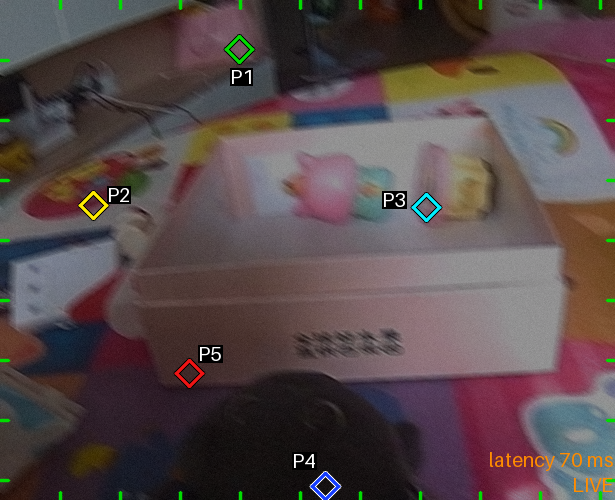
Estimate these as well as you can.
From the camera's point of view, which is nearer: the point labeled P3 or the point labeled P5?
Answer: the point labeled P5
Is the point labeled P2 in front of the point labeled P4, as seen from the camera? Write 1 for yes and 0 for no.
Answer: 0
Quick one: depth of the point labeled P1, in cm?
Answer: 244.5 cm
